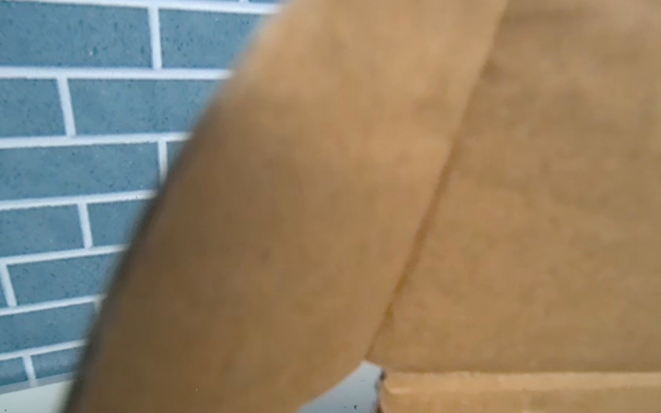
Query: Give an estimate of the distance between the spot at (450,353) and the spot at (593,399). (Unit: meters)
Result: 0.033 m
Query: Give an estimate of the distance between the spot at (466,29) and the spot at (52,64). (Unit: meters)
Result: 0.368 m
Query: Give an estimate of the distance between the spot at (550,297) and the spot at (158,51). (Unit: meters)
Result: 0.365 m
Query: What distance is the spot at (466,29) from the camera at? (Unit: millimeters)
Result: 50 mm
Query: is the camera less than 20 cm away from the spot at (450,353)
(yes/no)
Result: yes
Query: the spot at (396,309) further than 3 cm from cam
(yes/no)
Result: yes
